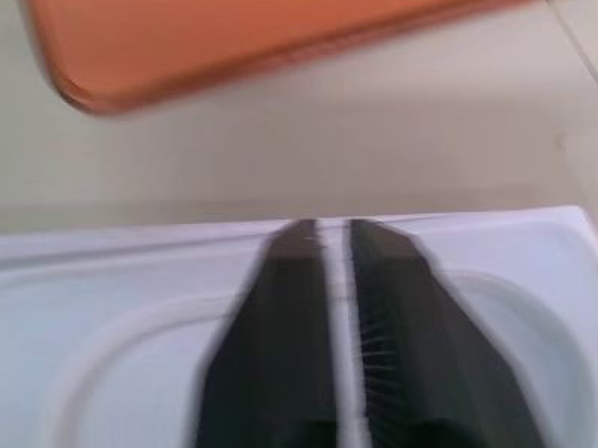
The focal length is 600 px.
- Find the depth of pixel (395, 308). I need it in inches. Round it. Leave out the unit.
= 3
- Identify the one closer to the camera: pixel (550, 196) or pixel (420, 285).
= pixel (420, 285)
- Tell me the distance between the camera and pixel (229, 335). I need it in inches. Round it. Leave out the unit.
= 3
- What's the range from the camera to pixel (414, 320), in inches? Round it. Leave out the unit.
= 3
- Please give distance of pixel (229, 335) from pixel (550, 196). I need it in inches. Round it. Leave out the unit.
= 7
